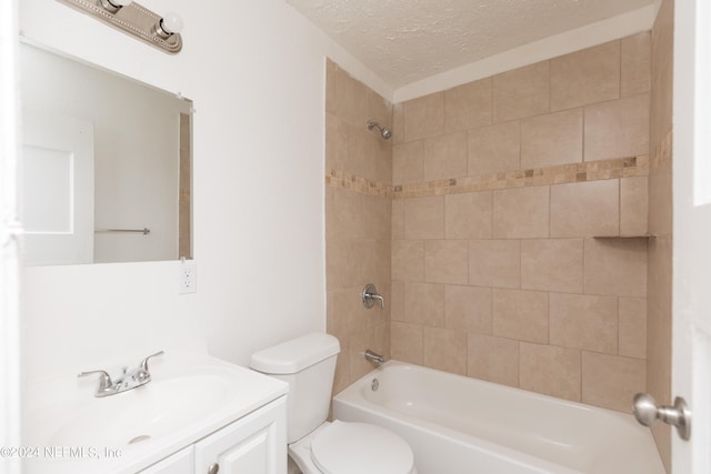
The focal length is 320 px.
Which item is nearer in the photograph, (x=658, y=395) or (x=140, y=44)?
(x=140, y=44)

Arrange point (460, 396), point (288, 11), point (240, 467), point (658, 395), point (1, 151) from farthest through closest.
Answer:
1. point (460, 396)
2. point (288, 11)
3. point (658, 395)
4. point (240, 467)
5. point (1, 151)

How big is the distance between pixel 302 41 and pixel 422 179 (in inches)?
44.8

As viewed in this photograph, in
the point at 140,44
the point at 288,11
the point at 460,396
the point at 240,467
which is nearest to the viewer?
the point at 240,467

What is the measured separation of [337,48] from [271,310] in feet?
5.03

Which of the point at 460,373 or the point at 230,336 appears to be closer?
the point at 230,336

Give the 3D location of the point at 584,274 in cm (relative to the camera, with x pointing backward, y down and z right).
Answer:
(-173, 20, 123)

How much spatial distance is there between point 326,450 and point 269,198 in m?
1.09

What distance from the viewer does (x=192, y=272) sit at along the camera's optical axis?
3.88 ft

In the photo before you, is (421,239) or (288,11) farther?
(421,239)

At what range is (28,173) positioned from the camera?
85 cm

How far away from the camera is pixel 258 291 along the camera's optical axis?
1433 mm

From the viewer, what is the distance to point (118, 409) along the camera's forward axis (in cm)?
89

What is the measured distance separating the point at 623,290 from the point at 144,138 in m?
2.24

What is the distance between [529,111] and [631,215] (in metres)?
0.77

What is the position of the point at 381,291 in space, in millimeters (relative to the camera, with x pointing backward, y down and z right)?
(-2268, 383, 184)

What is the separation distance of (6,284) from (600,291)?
218cm

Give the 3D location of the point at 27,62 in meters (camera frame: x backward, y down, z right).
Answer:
(-0.84, -0.46, -0.86)

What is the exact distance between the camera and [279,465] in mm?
966

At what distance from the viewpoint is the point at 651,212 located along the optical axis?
4.90 feet

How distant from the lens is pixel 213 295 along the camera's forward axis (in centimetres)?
125

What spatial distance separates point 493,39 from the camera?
1.84 meters

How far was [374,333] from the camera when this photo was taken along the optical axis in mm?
2199
